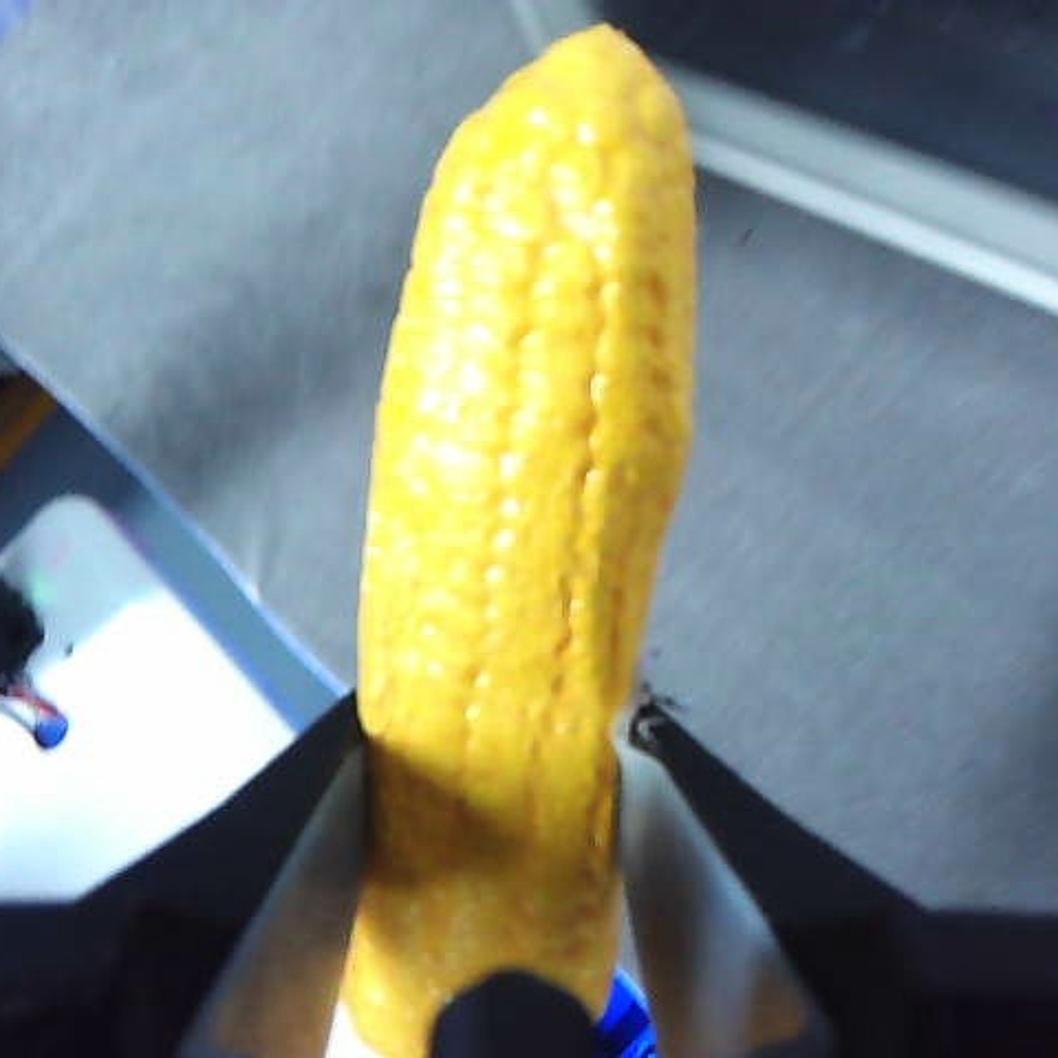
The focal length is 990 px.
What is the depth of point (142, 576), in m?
0.482
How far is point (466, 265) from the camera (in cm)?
10.3
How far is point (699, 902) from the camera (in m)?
0.092
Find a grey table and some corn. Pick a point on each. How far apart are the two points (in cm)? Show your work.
Grey table: pixel (924, 616), depth ≈ 34.9 cm
Corn: pixel (525, 441), depth ≈ 10.2 cm
Gap across the image ≈ 15.2 cm
Depth gap = 34.9 - 10.2 = 24.7 cm
Total distance = √(gap across the image² + depth gap²) = √(15.2² + 24.7²) = 29.0 cm
